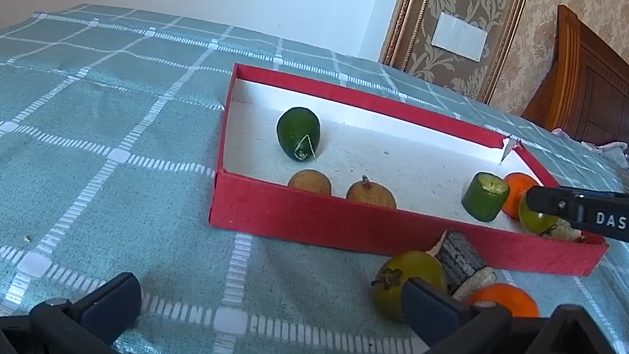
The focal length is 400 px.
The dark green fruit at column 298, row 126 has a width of 2.9 cm.
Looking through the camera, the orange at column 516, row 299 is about 15.1 cm away.
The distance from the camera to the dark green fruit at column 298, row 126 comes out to 26.6 cm.
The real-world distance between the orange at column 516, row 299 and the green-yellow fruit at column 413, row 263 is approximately 5.5 cm.
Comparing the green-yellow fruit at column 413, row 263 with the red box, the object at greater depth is the red box.
